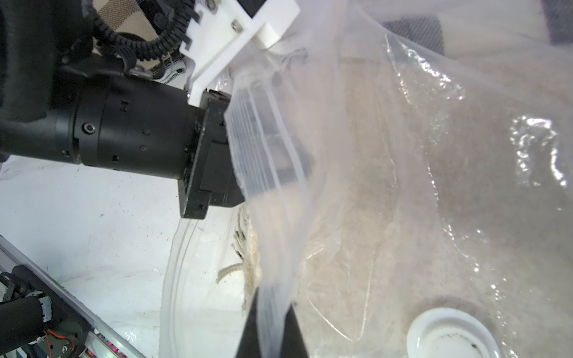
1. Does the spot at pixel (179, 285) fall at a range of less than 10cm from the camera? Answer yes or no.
No
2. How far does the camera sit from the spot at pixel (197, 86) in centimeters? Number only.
13.4
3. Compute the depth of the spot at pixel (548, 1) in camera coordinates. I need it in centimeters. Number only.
20.5
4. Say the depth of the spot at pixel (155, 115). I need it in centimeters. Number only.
13.0
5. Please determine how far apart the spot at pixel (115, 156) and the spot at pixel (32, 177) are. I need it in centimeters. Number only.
45.9
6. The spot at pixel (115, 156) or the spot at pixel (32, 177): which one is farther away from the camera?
spot at pixel (32, 177)
